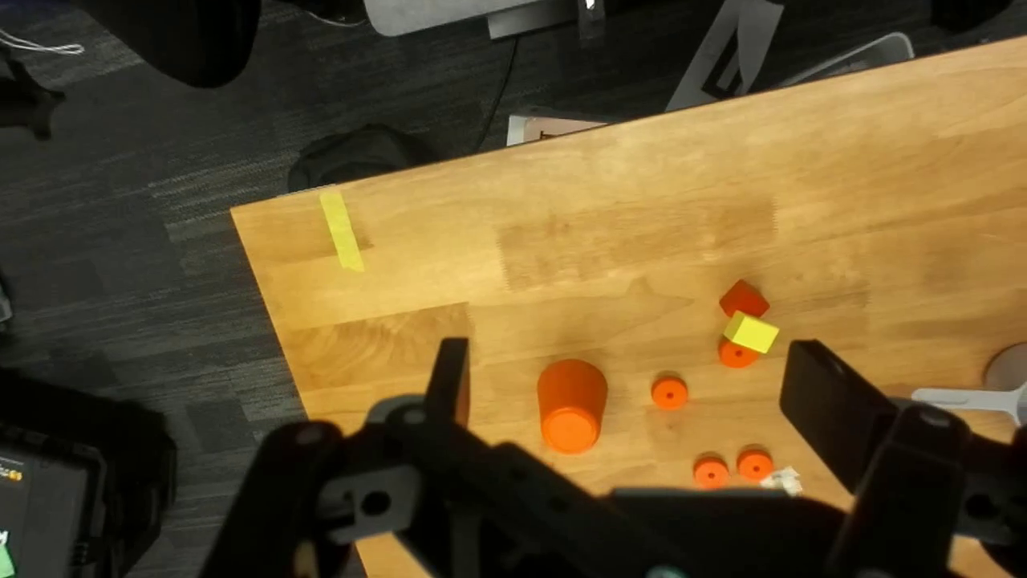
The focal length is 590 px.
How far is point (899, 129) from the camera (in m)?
0.524
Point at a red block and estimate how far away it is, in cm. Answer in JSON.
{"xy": [743, 299], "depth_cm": 56.9}
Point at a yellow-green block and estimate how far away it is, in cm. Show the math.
Pixel: (750, 331)
Edges: (729, 322), (772, 343)
Apparent size = √((772 - 729)² + (343 - 322)²) = 48 px
Physical size ≈ 4.2 cm
Depth = focal length · physical size / apparent size = 590 · 4.2 / 48 = 51.6 cm
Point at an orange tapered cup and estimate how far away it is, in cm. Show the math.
Pixel: (572, 382)
Edges: (572, 360), (572, 453)
Apparent size = 453 - 360 = 93 px
Physical size ≈ 10.0 cm
Depth = focal length · physical size / apparent size = 590 · 10.0 / 93 = 63.4 cm
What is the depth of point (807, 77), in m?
1.179
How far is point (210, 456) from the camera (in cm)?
179.2
